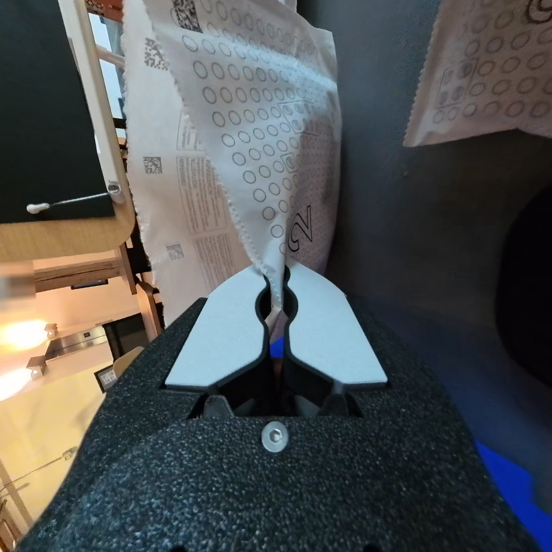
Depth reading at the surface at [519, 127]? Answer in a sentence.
The surface at [519, 127] sits 12.0 centimeters from the camera.
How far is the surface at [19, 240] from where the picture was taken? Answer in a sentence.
The range from the camera to the surface at [19, 240] is 27.2 centimeters.
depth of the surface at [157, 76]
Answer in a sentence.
Seen from the camera, the surface at [157, 76] lies at a depth of 11.0 centimeters.
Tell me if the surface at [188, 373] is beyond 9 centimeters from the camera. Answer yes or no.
no
